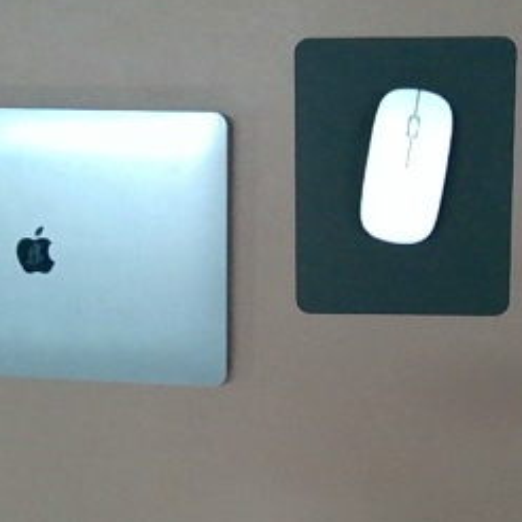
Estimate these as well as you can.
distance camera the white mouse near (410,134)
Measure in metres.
0.598 m
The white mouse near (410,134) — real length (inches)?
4.4 in
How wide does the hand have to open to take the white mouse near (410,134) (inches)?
2.3 in
